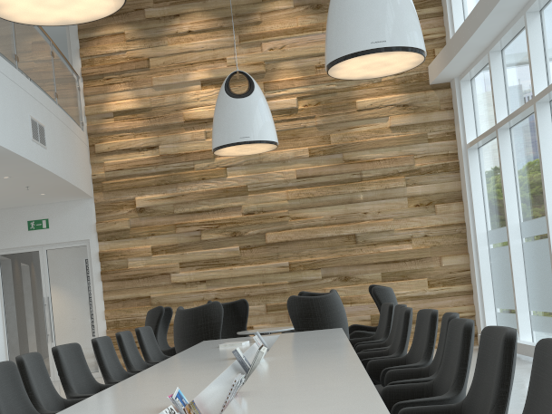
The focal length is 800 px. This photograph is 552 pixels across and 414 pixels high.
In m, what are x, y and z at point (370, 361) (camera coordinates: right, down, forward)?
(0.70, 1.16, 5.97)

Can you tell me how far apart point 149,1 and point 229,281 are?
4.97 m

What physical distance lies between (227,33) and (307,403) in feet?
36.9

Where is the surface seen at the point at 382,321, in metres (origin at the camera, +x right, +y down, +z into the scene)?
(1.09, 1.17, 8.20)

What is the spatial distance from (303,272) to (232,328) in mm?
2014

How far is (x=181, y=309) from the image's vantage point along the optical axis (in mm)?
9304

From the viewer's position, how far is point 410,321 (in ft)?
20.4

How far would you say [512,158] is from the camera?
37.4 ft

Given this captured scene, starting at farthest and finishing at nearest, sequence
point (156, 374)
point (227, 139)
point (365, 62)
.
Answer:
point (227, 139) → point (365, 62) → point (156, 374)

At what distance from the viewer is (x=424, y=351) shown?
5472 mm

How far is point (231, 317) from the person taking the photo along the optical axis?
11.8 meters

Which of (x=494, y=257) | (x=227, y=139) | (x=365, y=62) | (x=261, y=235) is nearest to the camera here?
(x=365, y=62)

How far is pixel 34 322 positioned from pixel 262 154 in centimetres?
494

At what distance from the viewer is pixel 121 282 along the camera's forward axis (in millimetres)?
13609

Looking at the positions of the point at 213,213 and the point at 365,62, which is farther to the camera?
the point at 213,213

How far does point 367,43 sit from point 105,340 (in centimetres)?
330

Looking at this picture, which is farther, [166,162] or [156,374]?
[166,162]

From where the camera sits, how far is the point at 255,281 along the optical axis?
13399 millimetres

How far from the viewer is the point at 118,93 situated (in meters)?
13.9

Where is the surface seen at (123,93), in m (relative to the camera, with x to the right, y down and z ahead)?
(-2.62, -1.94, 13.90)

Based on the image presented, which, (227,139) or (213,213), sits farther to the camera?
(213,213)

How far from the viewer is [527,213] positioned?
10948 mm

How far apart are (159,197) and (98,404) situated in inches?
389
